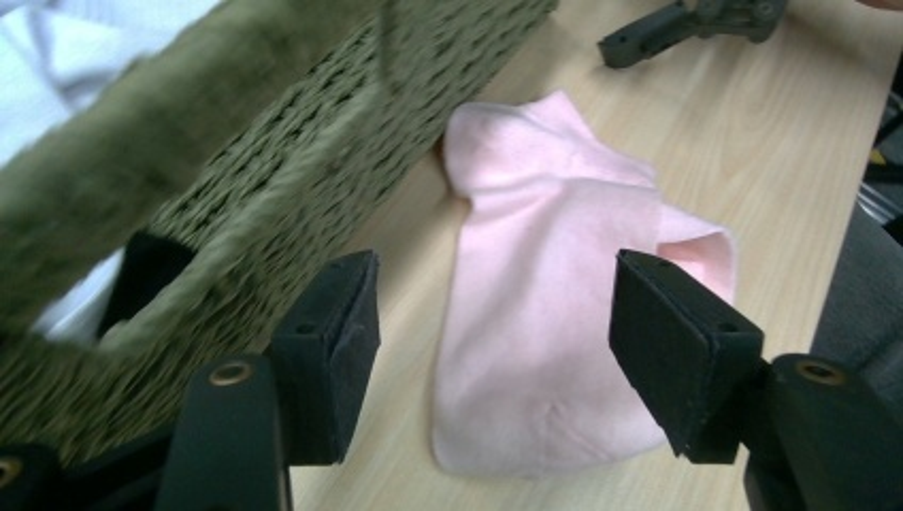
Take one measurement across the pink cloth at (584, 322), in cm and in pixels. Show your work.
Real span ~ 14.1 cm
Edges: (578, 470), (593, 136)
Apparent span = sqrt((593 - 578)**2 + (470 - 136)**2) = 334 px
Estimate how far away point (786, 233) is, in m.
0.23
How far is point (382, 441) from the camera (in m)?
0.16
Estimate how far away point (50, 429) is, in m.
0.08
